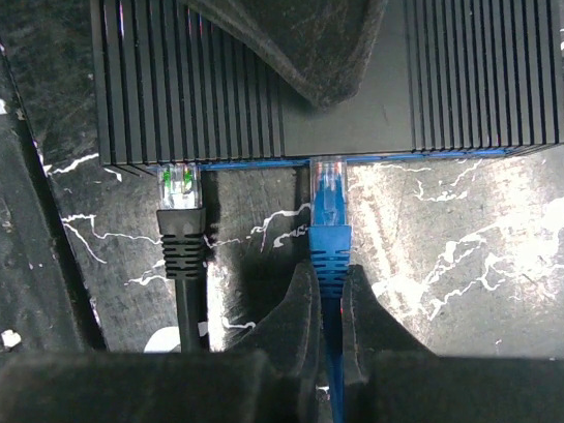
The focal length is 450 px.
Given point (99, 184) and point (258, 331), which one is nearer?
point (258, 331)

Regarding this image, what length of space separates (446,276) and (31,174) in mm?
150

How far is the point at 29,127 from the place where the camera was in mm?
160

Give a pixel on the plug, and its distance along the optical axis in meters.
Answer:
[328,207], 0.140 meters

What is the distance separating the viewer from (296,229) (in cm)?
16.1

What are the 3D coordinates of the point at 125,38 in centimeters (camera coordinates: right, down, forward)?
(-4.3, -4.8, 13.1)

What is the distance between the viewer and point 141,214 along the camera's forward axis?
160mm

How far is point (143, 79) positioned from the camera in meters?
0.132

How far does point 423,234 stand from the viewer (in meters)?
0.161

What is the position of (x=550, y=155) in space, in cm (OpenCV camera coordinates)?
(10.3, -2.2, 16.1)

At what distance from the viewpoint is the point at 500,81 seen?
0.131 meters

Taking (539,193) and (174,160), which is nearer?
(174,160)

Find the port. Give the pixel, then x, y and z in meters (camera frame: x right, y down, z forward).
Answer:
(326, 157), at (0.014, -0.016, 0.135)

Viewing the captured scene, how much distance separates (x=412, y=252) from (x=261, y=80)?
8.1cm

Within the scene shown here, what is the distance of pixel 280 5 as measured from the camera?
91 millimetres

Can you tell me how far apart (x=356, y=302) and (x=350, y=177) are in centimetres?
6.5

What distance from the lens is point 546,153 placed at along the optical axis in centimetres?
16.1

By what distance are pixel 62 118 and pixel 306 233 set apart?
90mm

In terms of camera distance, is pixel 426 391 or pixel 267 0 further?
pixel 267 0
